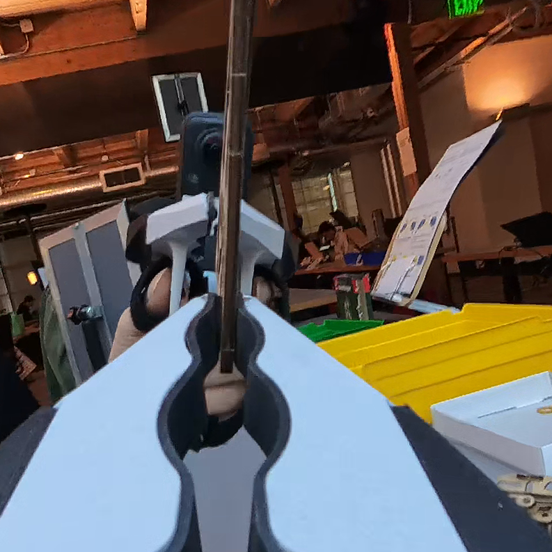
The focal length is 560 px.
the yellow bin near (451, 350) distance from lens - 27.8 inches.
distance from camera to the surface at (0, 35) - 189.3 inches.
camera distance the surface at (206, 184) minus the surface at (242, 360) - 9.1 inches.
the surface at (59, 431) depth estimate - 3.3 inches.
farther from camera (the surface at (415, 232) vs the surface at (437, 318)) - The surface at (415, 232).
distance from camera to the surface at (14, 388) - 59.2 inches.
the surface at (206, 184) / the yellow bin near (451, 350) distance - 18.2 inches.
